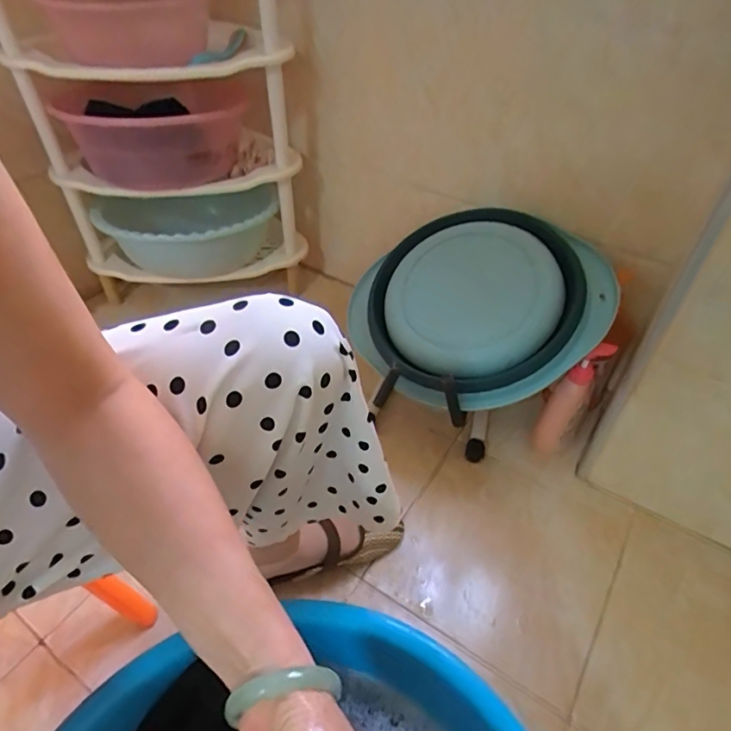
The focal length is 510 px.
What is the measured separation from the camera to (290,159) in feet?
3.20

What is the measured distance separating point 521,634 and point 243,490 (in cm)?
48.4

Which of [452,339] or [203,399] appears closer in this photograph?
[203,399]

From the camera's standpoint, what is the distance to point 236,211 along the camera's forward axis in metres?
1.11

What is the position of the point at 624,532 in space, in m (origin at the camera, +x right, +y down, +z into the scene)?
(0.402, 0.259, 0.786)

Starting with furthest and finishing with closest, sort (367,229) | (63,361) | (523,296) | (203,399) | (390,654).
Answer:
(367,229)
(523,296)
(390,654)
(203,399)
(63,361)

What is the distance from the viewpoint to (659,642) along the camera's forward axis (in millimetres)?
658

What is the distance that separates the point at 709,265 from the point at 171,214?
40.71 inches

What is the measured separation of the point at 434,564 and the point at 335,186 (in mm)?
775

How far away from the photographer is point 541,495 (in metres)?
0.83

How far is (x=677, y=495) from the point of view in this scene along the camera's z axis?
2.479 feet

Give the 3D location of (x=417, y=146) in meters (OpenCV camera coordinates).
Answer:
(0.097, -0.407, 0.940)

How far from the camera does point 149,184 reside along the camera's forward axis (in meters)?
0.88

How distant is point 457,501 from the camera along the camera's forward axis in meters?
0.82

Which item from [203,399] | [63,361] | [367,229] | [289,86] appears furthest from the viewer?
[367,229]

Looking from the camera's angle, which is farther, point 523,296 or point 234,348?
point 523,296

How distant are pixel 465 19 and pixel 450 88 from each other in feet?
0.42

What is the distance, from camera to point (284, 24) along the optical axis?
900 mm

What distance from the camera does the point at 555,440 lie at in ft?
2.78

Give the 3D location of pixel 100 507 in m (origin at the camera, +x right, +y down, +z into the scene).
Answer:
(-0.161, 0.086, 0.308)

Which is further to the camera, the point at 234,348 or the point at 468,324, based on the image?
the point at 468,324

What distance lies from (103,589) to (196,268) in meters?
0.68

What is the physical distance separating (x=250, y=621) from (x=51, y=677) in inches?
20.48
